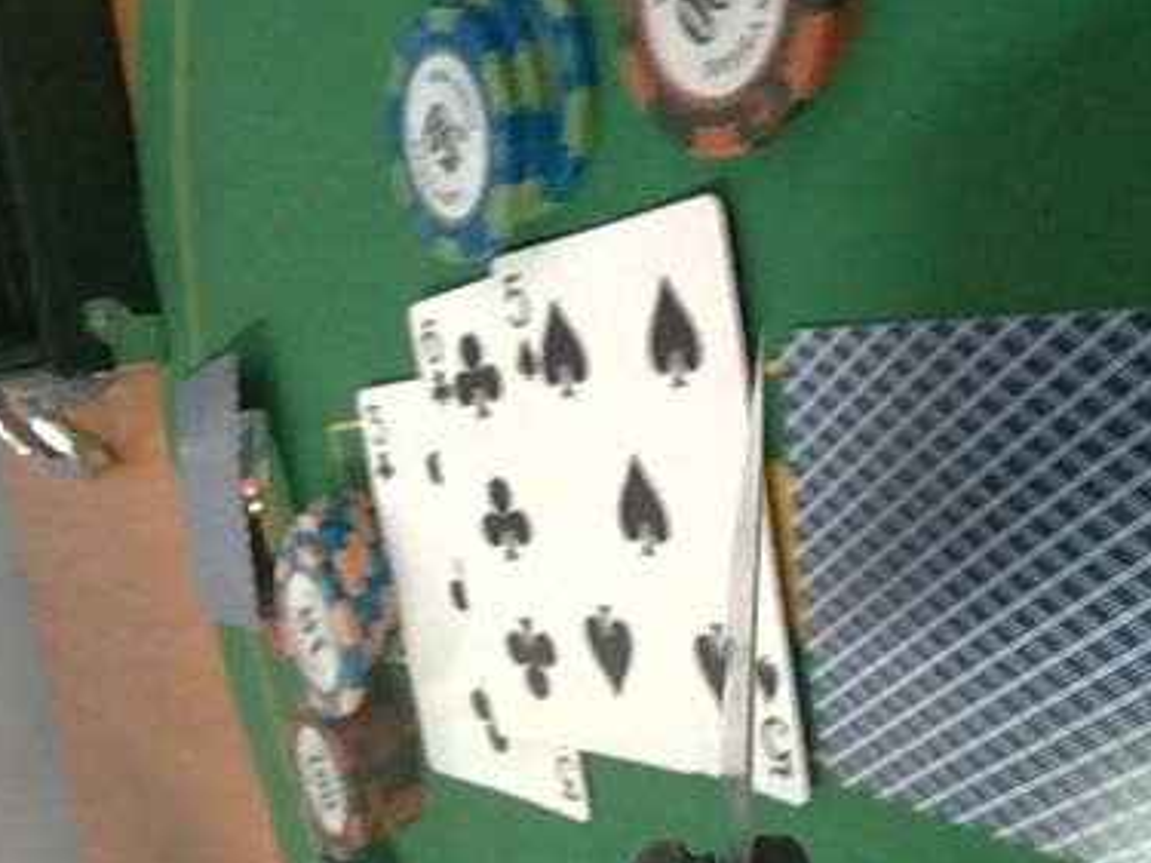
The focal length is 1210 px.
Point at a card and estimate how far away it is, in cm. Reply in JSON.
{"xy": [418, 495], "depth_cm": 24.4}
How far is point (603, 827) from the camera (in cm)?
21.8
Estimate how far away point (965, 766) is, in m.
0.145
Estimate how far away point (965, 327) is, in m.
0.133
